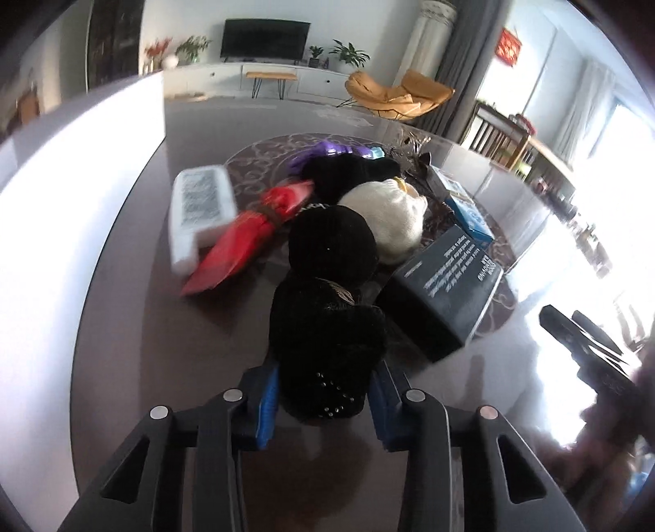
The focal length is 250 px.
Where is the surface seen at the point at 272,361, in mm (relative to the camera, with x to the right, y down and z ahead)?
(-22, 34, 106)

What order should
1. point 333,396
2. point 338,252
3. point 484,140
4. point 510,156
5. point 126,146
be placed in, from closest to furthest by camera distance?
1. point 333,396
2. point 338,252
3. point 126,146
4. point 510,156
5. point 484,140

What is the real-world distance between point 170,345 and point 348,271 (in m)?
0.11

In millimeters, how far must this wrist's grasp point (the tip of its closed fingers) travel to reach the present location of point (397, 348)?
63

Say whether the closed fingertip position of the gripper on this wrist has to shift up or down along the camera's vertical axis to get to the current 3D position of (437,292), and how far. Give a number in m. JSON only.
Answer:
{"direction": "up", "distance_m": 0.029}

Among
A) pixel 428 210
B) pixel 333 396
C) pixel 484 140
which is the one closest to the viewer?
pixel 333 396

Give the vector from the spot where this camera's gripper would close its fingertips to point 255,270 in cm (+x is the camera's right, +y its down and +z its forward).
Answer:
(-4.7, -4.4, 4.6)

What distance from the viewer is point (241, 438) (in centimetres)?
6.2

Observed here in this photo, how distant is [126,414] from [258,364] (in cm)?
9.0

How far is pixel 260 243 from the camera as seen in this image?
0.17 m

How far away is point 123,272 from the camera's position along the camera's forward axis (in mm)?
149

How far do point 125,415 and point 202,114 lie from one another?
1.583 ft

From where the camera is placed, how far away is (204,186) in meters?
0.20

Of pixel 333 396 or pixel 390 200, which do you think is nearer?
pixel 333 396

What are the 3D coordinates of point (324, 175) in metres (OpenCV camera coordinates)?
(0.003, -0.092, 0.201)

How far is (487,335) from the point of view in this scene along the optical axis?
0.19 metres

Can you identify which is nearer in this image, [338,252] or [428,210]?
[338,252]

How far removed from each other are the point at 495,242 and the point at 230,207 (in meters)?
0.33

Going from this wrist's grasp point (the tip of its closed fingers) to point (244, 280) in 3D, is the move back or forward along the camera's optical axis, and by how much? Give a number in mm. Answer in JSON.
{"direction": "forward", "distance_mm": 39}

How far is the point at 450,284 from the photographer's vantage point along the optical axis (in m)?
0.16

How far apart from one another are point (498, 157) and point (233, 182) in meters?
2.54

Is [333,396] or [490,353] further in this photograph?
[490,353]

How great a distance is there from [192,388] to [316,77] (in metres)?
2.98

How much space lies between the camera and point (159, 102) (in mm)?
206

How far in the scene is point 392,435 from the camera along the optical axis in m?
0.07

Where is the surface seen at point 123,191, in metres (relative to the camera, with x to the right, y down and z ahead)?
(-0.186, -0.087, 0.172)

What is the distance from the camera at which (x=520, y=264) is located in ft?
0.91
